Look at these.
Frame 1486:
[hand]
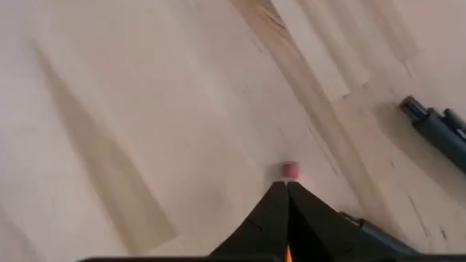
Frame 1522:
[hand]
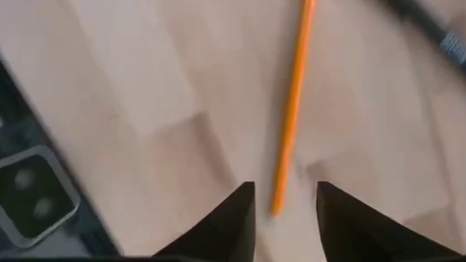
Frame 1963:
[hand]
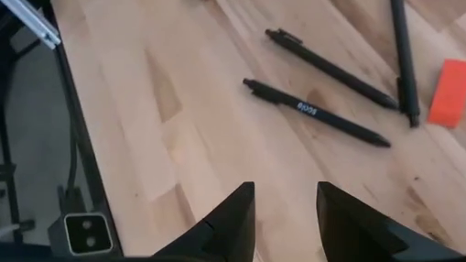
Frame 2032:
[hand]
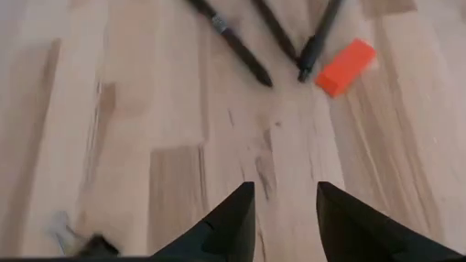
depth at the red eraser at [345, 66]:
0.212 metres
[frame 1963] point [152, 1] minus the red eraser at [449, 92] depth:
0.204 metres
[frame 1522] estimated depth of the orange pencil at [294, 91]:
0.168 metres
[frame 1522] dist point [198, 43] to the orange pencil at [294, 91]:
0.060 metres
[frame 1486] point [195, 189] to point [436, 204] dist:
0.100 metres
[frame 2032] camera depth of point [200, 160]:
0.208 metres
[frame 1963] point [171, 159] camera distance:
0.312 metres
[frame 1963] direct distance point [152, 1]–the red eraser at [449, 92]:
0.353 metres
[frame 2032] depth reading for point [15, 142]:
0.242 metres
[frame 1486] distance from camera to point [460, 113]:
0.103 metres
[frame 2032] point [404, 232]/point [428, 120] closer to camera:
Point [404, 232]
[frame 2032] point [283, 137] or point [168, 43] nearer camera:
Point [283, 137]
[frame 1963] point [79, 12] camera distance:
0.473 metres
